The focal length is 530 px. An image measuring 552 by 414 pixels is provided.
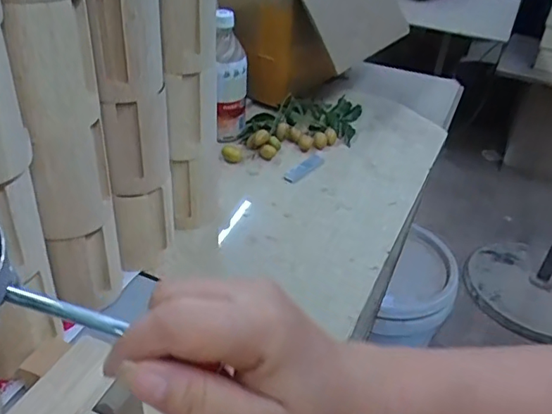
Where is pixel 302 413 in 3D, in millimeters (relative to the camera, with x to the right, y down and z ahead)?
(10, 77, 198)

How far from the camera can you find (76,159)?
433 millimetres

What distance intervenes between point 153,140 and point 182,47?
0.305 feet

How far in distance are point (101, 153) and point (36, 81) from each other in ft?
0.308

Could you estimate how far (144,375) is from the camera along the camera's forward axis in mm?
191

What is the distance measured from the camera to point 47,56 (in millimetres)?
376

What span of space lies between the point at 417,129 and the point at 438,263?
36.1cm

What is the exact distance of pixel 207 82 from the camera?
1.794 ft

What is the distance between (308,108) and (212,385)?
694mm

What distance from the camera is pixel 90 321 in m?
0.220

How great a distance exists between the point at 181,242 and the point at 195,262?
0.095 ft

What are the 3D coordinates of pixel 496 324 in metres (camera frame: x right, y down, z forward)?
(0.613, 0.329, 1.478)

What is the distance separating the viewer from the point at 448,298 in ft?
3.459

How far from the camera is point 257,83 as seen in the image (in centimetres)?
87.6

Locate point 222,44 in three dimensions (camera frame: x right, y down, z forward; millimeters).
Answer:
(-74, -226, 738)

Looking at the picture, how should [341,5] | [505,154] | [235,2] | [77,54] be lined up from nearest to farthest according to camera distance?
[77,54]
[235,2]
[341,5]
[505,154]

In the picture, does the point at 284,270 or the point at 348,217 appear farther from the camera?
the point at 348,217

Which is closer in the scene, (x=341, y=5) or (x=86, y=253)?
(x=86, y=253)

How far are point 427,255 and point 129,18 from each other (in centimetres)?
86.1

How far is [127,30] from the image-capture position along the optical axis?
43.4cm

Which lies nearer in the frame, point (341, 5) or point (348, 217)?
point (348, 217)

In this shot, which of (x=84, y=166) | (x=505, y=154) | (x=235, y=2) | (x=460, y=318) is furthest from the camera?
(x=505, y=154)

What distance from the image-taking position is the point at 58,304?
0.222 m
